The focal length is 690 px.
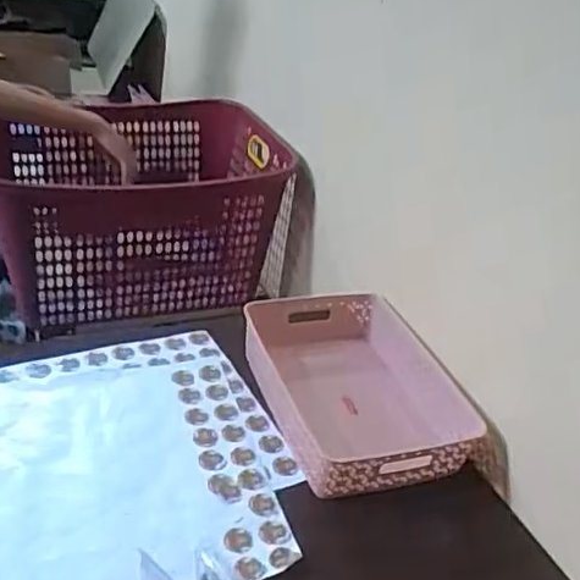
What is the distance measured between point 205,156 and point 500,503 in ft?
3.395

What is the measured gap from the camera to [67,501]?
0.757 meters

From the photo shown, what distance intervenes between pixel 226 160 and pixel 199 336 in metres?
0.593

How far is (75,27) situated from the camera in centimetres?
260.0

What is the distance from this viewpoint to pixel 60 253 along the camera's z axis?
1.178 metres

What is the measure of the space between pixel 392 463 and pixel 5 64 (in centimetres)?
186.6

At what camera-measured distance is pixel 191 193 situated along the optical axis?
1197 millimetres

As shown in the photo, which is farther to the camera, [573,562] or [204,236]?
[204,236]

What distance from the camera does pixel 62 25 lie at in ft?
8.596

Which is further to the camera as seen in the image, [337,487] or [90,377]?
[90,377]

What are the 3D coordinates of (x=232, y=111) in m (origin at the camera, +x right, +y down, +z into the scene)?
(-0.126, -0.385, 1.518)

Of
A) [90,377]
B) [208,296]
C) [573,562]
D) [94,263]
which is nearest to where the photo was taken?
[573,562]

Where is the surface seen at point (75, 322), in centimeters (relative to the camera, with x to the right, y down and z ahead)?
(-39.8, 6.3, 127.1)

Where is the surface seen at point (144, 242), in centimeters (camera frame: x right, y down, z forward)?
(-26.0, -8.3, 123.6)

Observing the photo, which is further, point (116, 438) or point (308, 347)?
point (308, 347)

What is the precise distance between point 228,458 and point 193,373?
0.538ft

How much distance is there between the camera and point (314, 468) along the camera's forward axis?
0.785 meters

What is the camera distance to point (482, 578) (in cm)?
72.9

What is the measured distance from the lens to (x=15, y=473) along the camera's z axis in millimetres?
784

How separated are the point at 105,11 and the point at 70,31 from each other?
23.7 centimetres

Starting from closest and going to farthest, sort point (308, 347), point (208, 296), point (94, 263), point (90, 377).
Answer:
1. point (90, 377)
2. point (308, 347)
3. point (94, 263)
4. point (208, 296)

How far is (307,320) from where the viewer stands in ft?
3.459

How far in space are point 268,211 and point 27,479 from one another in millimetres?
678
